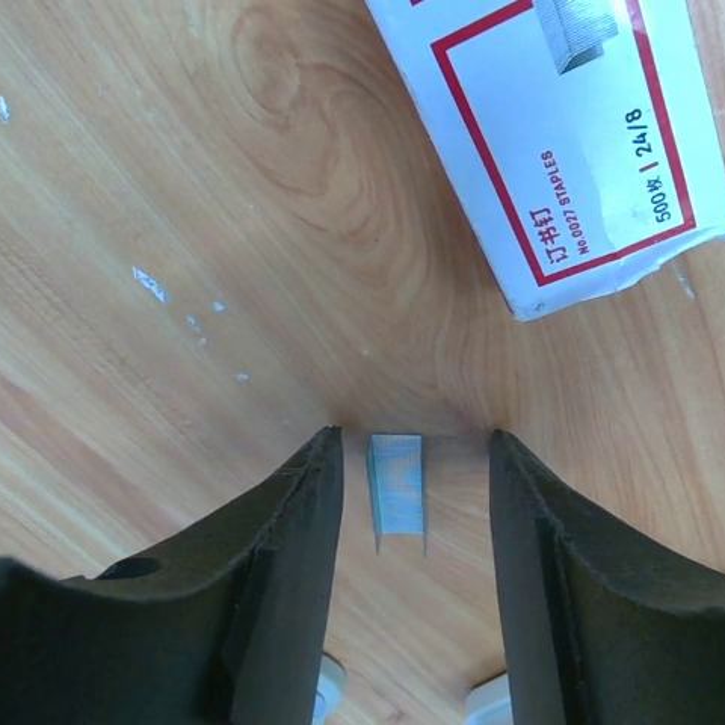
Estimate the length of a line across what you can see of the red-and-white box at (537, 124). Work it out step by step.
True span ≈ 3.7 cm
Endpoints: (446, 167), (695, 51)
Apparent span = √((695 − 446)² + (167 − 51)²) = 275 px
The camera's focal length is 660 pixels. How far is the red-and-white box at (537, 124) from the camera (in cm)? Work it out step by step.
Depth = focal length × true span / apparent span = 660 × 3.7 / 275 = 8.9 cm
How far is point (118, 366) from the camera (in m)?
0.14
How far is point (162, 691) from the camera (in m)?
0.05
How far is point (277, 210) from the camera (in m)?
0.12
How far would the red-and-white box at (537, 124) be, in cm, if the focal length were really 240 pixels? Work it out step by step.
Depth = focal length × true span / apparent span = 240 × 3.7 / 275 = 3.2 cm
